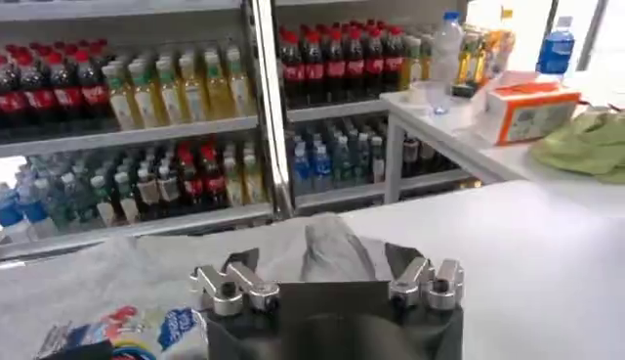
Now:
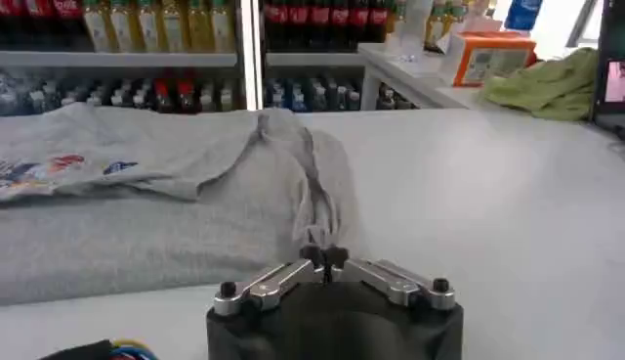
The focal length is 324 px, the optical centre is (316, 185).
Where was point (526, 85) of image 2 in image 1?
[587, 150]
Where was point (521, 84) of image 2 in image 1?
[581, 149]
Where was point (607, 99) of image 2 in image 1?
out of view
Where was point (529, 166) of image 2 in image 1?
out of view
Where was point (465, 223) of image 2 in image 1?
out of view
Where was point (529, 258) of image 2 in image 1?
out of view
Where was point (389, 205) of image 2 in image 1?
out of view
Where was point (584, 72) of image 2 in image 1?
out of view
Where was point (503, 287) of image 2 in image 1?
out of view
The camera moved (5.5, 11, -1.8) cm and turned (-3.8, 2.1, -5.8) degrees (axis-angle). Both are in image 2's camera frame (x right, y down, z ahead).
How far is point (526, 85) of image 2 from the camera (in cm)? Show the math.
Match in image 1: (587, 150)
Lens distortion: small
Without the rotation = (587, 150) rotated by (3.8, -2.1, 5.8) degrees = (572, 156)
Parallax in y = 156 - 85 = 71 px
Pixels from centre = 156 - 185 = -29 px
Depth = (focal length · move down - pixels from centre · move ahead) / parallax = (324 · 11 - (-29) · (-1.8)) / 71 = (3564 - 52.2) / 71 = 3511.8 / 71 = 49.5 cm
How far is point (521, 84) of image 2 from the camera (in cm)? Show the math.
Match in image 1: (581, 149)
Lens distortion: small
Without the rotation = (581, 149) rotated by (3.8, -2.1, 5.8) degrees = (567, 154)
Parallax in y = 154 - 84 = 70 px
Pixels from centre = 154 - 185 = -31 px
Depth = (focal length · move down - pixels from centre · move ahead) / parallax = (324 · 11 - (-31) · (-1.8)) / 70 = (3564 - 55.8) / 70 = 3508.2 / 70 = 50.1 cm
